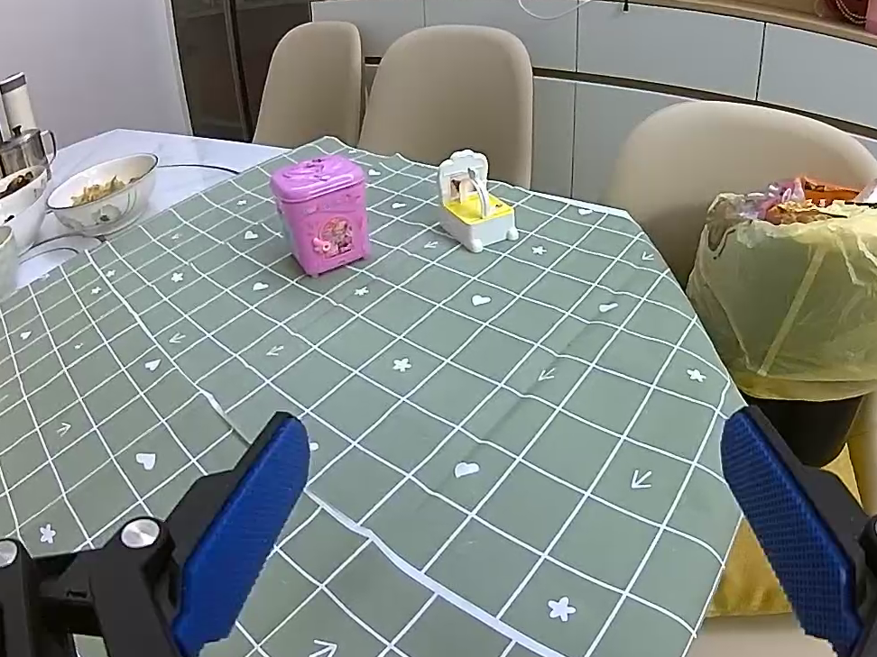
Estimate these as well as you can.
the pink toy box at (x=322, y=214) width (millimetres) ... 80
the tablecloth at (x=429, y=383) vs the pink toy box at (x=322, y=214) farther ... pink toy box
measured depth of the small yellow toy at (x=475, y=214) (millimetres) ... 549
